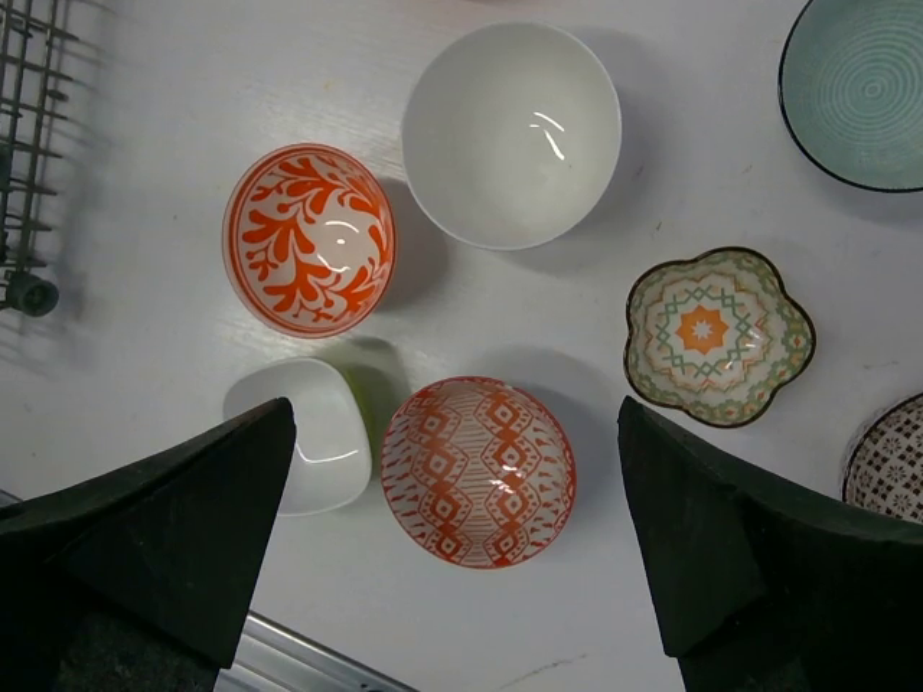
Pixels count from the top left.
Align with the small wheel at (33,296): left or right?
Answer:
left
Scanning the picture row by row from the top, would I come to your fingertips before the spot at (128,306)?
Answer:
no
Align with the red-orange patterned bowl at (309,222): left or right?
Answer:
left
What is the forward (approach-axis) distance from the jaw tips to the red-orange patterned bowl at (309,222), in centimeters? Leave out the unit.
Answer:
22.2
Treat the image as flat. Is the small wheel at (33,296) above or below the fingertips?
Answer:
above
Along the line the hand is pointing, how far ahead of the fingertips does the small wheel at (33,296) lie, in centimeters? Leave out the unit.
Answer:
21.2
